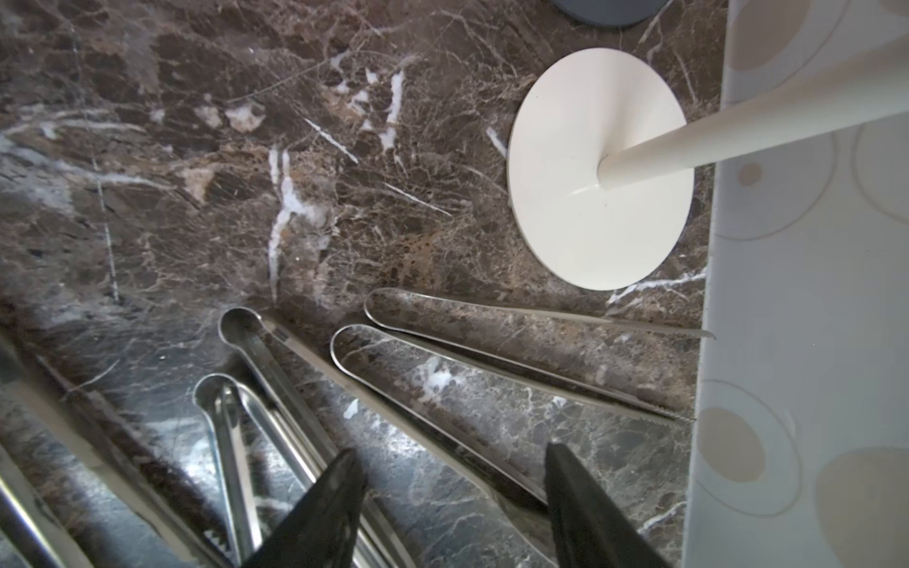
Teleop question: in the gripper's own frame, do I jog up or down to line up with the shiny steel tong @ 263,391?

down

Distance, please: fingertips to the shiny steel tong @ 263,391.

roughly 11.7 centimetres

